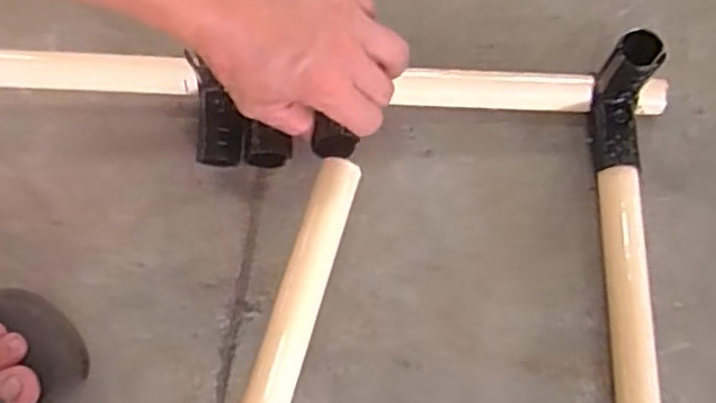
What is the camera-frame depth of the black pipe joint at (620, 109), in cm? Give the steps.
Edge pixels: (639, 29), (606, 168)
Actual size across the line of sight ≈ 10.4 cm
Apparent size = √((639 − 606)² + (168 − 29)²) = 143 px
Focal length ≈ 750 px
Distance from the camera = focal length × actual size / apparent size = 750 × 10.4 / 143 = 54.5 cm
